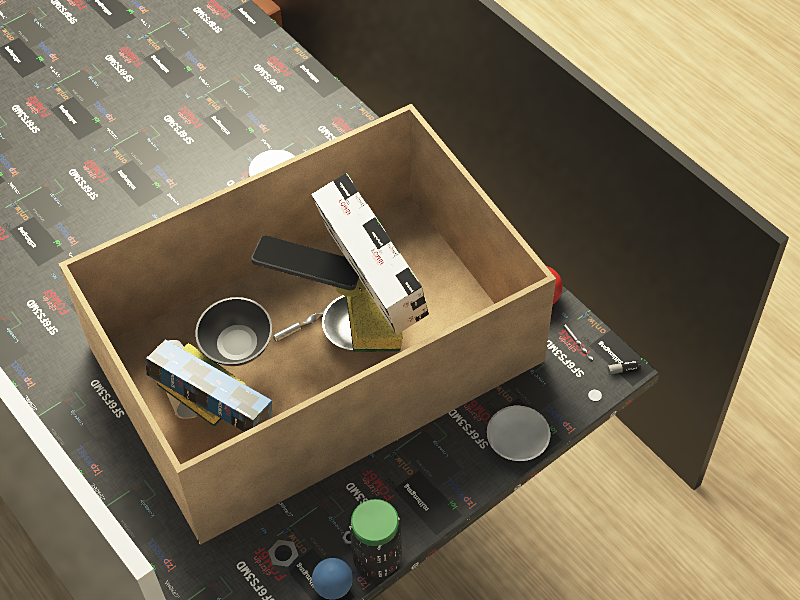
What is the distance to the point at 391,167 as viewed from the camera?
2230 mm

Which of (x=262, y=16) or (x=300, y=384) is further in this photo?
(x=262, y=16)

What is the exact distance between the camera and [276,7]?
3.07 metres

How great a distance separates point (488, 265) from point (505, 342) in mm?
174

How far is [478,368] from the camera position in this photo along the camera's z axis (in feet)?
6.65

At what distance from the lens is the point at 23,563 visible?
8.701 feet

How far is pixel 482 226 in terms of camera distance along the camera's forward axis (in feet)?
6.86

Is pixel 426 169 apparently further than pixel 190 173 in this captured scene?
No

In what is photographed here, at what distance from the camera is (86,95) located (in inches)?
97.42

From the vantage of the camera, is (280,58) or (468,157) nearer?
(280,58)

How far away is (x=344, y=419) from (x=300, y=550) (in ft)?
0.67

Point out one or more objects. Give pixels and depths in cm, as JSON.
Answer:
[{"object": "bowl", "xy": [518, 433], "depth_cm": 205.3}, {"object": "box", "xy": [371, 253], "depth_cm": 190.2}]

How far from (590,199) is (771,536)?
0.78 meters

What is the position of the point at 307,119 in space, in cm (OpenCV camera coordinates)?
(-16.5, -32.2, 243.2)

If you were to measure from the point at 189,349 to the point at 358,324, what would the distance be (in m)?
0.26

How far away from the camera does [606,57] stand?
341.3 cm

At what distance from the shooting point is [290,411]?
1832 mm

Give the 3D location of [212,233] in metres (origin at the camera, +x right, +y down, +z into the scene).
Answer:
(-0.290, -0.103, 2.106)
